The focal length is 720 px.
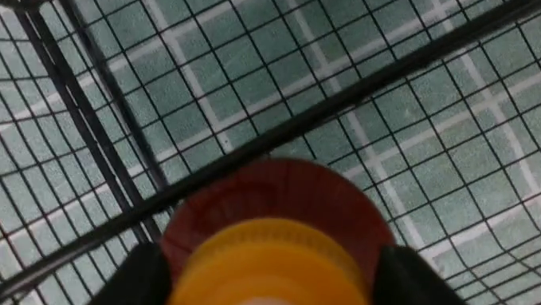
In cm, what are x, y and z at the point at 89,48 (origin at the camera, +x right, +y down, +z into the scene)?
(-7.0, -4.0, 27.4)

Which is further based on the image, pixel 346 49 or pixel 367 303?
pixel 346 49

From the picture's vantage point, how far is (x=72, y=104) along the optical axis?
27.6cm

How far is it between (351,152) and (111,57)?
9.9cm

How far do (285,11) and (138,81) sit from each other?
62 millimetres

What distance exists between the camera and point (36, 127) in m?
0.278

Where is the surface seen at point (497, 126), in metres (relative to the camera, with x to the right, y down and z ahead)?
(0.084, -0.010, 0.269)

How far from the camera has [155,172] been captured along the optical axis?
276mm

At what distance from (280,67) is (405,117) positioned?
0.051 metres

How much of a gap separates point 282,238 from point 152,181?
19.0 cm

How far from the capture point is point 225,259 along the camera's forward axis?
0.295 ft

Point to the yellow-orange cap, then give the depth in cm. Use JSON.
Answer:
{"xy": [270, 303], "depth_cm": 8.8}

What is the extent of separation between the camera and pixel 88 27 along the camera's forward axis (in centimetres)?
27.3

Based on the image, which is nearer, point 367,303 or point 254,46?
point 367,303

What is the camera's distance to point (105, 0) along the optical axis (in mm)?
273

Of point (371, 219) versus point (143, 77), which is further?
point (143, 77)

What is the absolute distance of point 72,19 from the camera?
0.274m

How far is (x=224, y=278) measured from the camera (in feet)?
0.292
